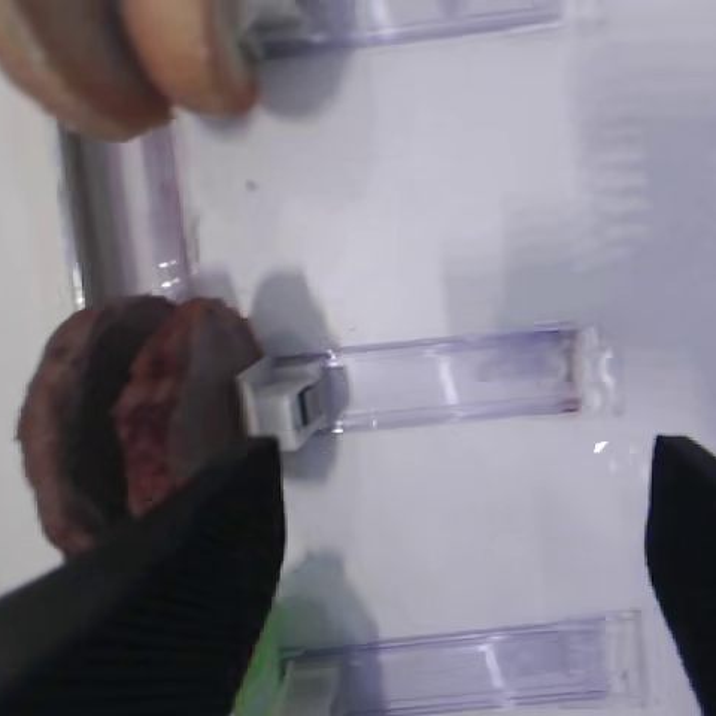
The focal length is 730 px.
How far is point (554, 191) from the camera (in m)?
0.278
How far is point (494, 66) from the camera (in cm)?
27.2
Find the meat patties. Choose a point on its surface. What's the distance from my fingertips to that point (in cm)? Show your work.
Where the fingertips would meet: pixel (464, 484), depth ≈ 12.2 cm
Meat patties: pixel (120, 418), depth ≈ 20.4 cm
Forward = object depth - fingertip depth = 20.4 - 12.2 = 8.2 cm
Right of the fingertips ≈ -9.6 cm
Down from the fingertips ≈ -0.2 cm
Distance = √(forward² + right² + down²) = √(8.2² + (-9.6)² + (-0.2)²) = 12.6 cm
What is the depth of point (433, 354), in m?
0.291
